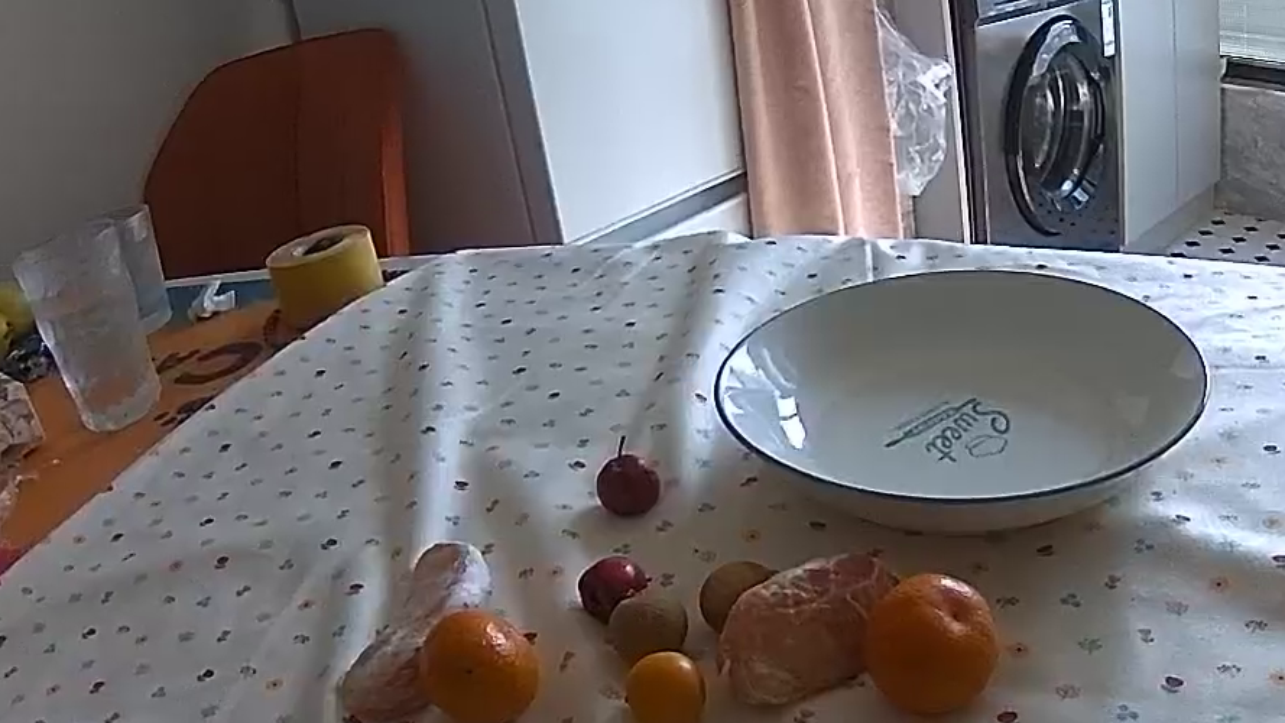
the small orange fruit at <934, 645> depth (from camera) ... 31 cm
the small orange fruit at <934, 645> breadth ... 4 cm
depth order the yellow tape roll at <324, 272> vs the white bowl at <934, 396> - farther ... the yellow tape roll
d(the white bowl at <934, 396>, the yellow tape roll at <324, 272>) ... 45 cm
